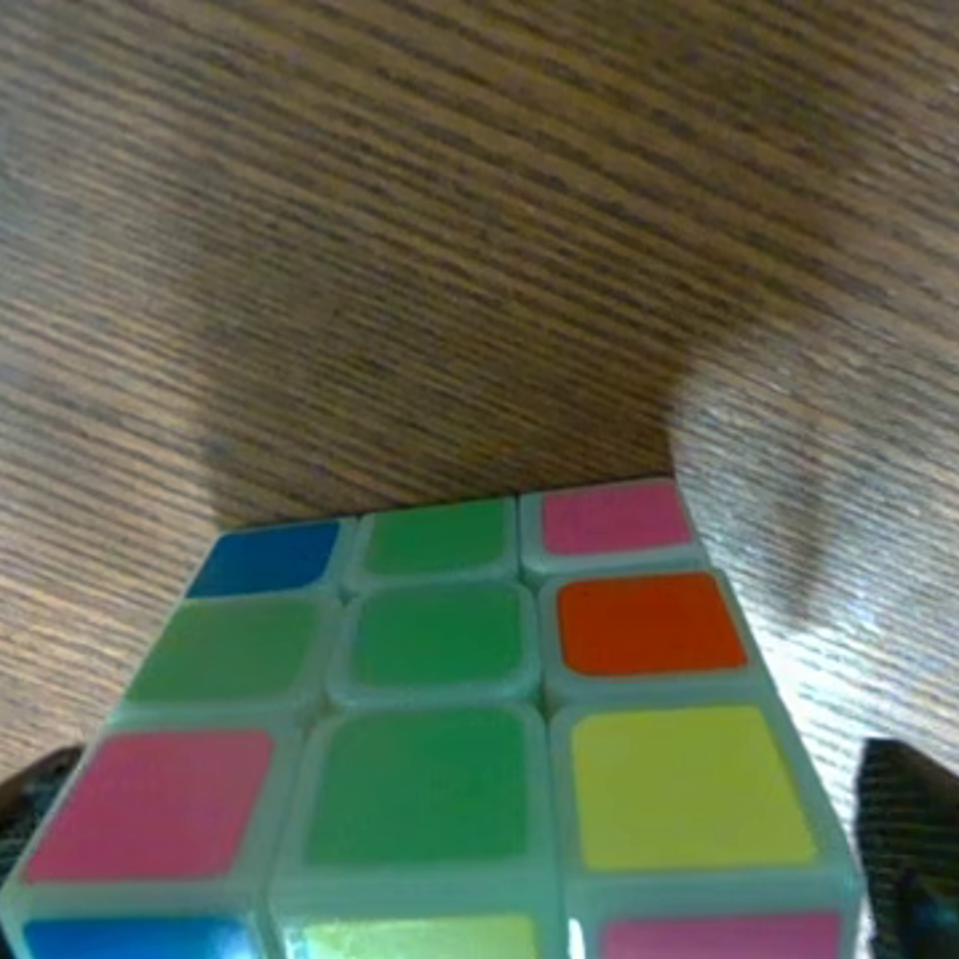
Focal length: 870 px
To aim the TCP right at the colour cube at (442, 653), is that up or down in the image? -> To be aimed dead at the colour cube at (442, 653), I should move in my camera view up.
